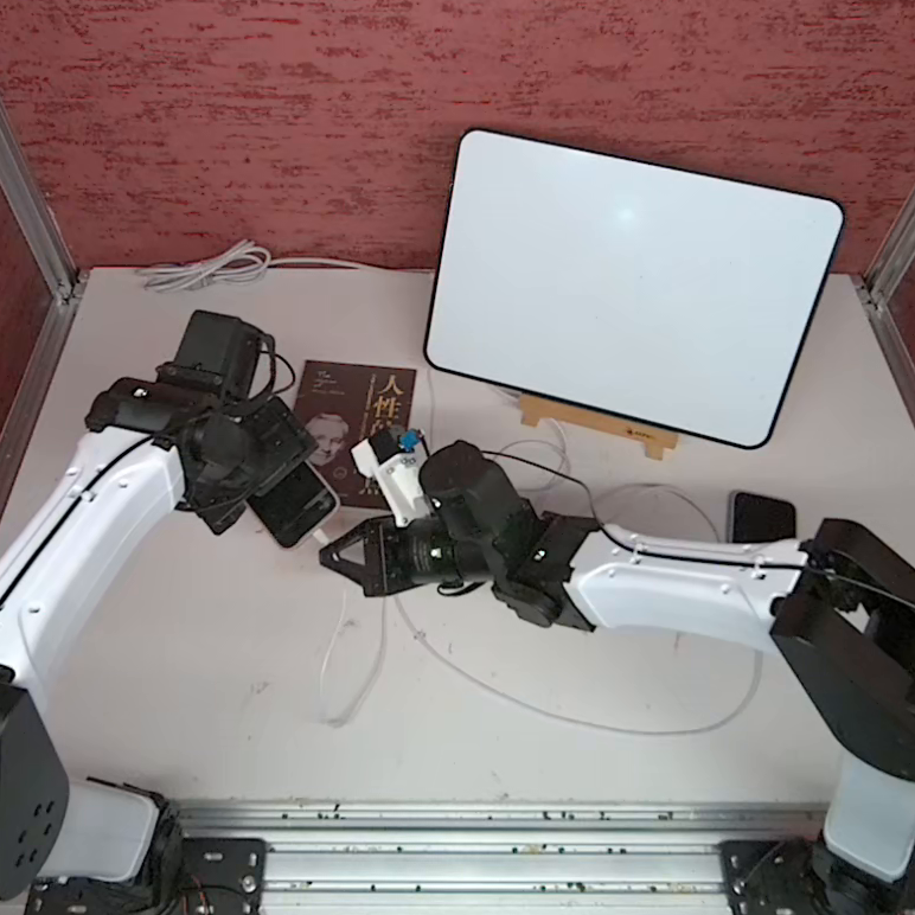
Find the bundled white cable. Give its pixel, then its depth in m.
(238, 262), 1.218 m
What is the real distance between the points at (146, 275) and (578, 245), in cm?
62.3
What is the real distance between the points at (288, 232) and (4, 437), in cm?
46.0
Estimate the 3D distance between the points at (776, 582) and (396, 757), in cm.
46.6
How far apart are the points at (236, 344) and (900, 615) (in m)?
0.49
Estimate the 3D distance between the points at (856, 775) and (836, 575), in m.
0.14
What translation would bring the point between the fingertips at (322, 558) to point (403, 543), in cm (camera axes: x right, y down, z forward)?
8.0, -3.1, -7.2
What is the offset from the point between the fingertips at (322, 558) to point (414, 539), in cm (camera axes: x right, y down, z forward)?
8.9, -3.4, -7.4
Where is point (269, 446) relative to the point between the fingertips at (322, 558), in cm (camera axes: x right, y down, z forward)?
-3.8, -11.5, -6.8
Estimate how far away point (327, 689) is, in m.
0.86
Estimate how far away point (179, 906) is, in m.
0.73
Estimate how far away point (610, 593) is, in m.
0.61
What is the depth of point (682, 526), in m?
0.99
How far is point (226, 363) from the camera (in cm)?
66.3
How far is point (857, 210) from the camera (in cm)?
118.2
